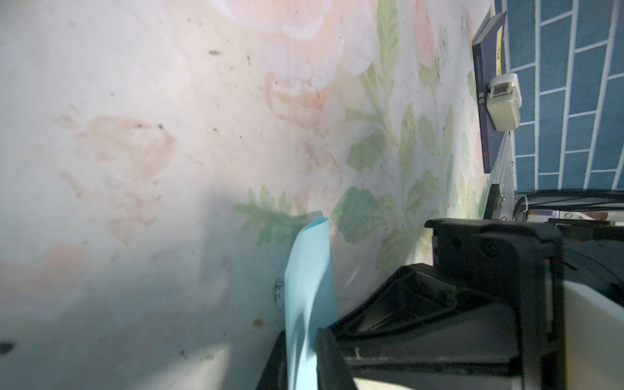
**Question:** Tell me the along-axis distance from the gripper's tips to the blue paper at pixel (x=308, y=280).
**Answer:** 1.0 centimeters

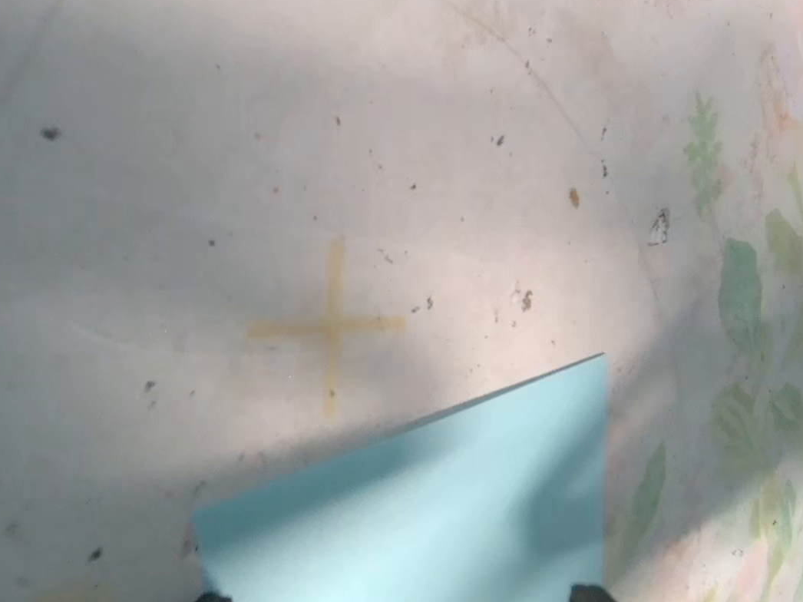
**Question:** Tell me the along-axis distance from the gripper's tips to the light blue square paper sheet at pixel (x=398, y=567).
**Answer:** 1.9 centimeters

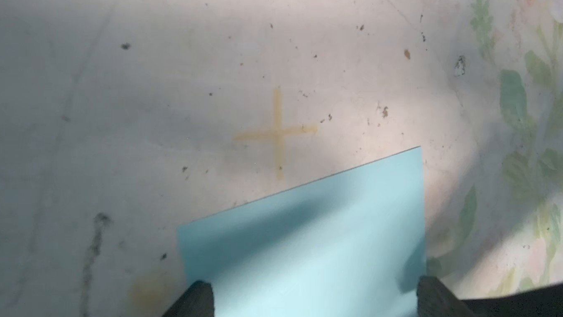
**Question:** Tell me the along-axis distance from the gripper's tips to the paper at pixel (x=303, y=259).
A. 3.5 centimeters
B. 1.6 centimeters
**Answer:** B

